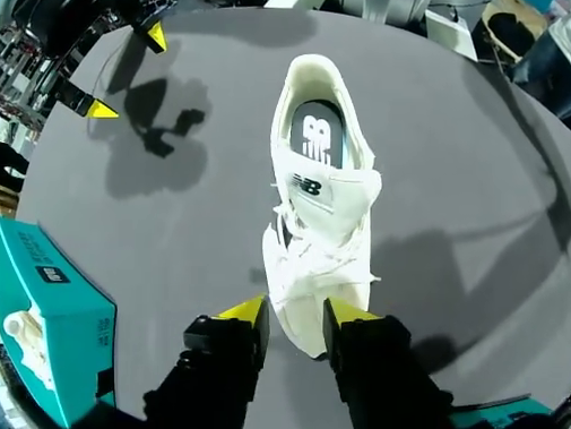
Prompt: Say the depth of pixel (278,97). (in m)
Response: about 0.309 m

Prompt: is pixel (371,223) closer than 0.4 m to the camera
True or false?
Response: true

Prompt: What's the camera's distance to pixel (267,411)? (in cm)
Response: about 23.2 cm

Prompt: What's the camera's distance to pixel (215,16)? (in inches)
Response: about 14.7 in

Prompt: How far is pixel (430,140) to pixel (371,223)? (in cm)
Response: about 14.7 cm

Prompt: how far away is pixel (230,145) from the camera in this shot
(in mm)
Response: about 304 mm

